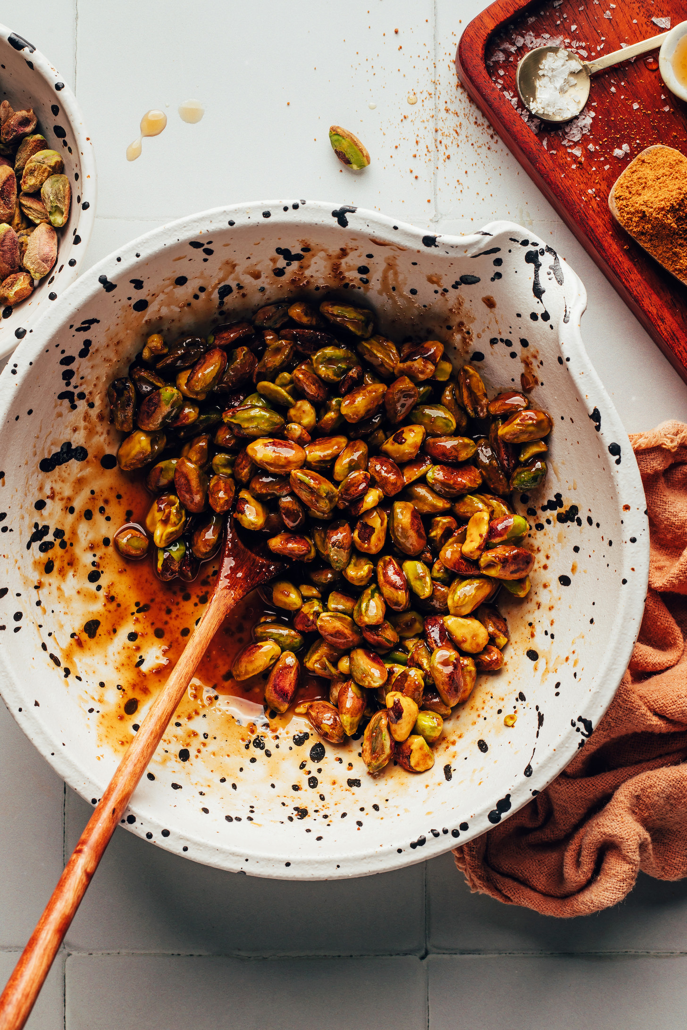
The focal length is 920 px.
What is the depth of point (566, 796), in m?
0.285
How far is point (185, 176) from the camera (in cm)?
29.8
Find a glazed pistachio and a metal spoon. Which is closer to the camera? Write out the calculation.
Glazed pistachio: at (282, 682), depth ~ 26.2 cm
Metal spoon: at (573, 76), depth ~ 30.1 cm
Compare the depths: 26.2 < 30.1
Closer to the camera: glazed pistachio
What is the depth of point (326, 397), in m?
0.265
